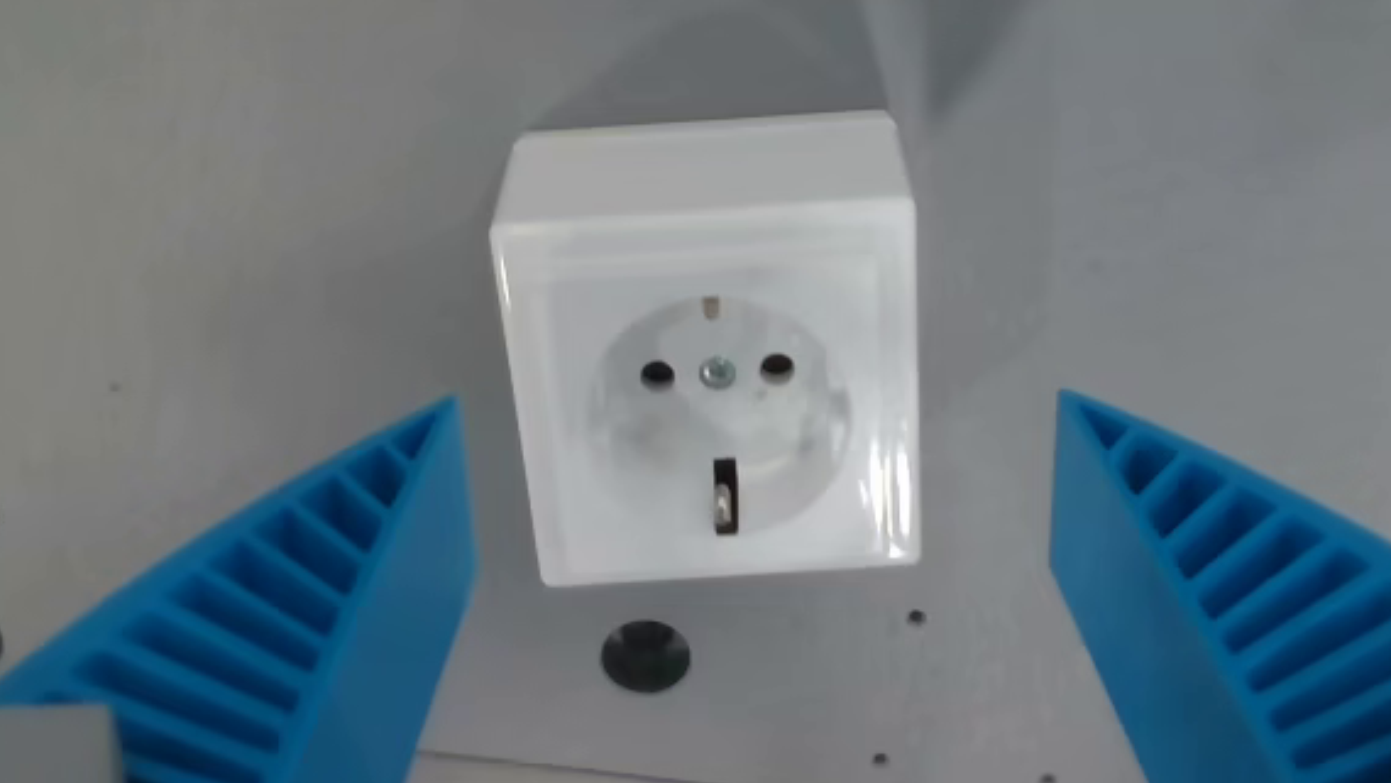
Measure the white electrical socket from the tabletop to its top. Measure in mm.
49 mm.
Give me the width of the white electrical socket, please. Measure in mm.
60 mm.
